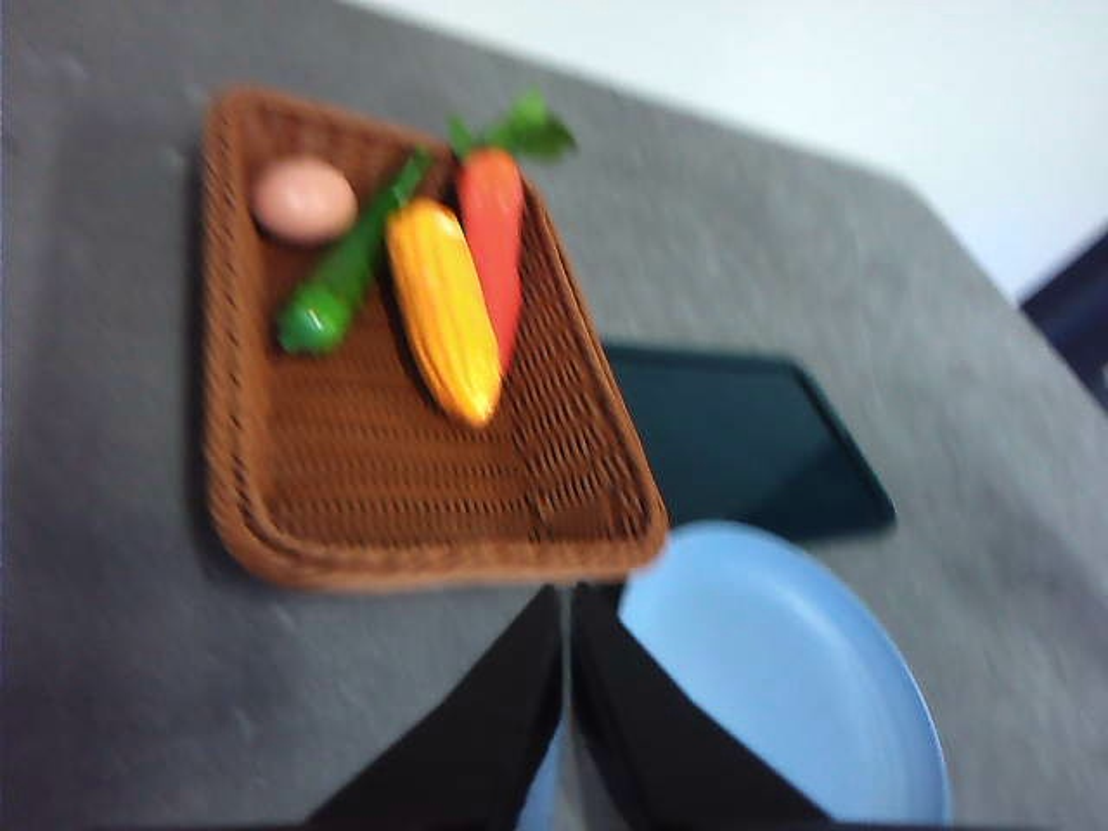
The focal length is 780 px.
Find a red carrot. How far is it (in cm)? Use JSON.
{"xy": [494, 215], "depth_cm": 45.0}
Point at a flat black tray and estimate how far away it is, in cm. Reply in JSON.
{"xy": [736, 442], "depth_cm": 54.1}
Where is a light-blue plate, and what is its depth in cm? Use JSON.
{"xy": [788, 665], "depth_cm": 43.4}
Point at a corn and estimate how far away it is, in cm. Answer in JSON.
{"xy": [445, 310], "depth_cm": 39.9}
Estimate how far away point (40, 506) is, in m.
0.304
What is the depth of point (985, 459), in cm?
71.4
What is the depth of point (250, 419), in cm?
30.0
